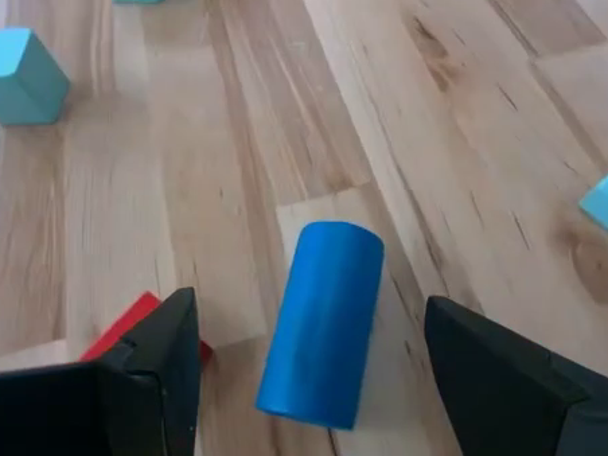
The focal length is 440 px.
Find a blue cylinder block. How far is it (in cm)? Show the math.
Position in the image: (323, 323)
Edge pixels: (303, 423), (343, 222)
Apparent size = √((343 − 303)² + (423 − 222)²) = 205 px
Real size ≈ 6.2 cm
Depth = focal length × real size / apparent size = 440 × 6.2 / 205 = 13.3 cm
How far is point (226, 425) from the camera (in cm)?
14.3
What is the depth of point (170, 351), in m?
0.074
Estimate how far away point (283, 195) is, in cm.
18.0
